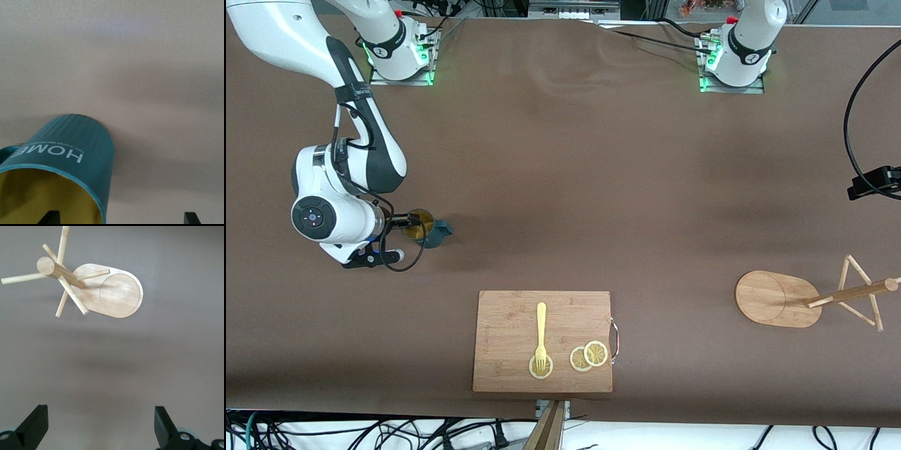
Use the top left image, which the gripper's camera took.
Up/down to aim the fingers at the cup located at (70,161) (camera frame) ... up
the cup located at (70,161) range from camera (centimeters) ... 14.1
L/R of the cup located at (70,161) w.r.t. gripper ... left
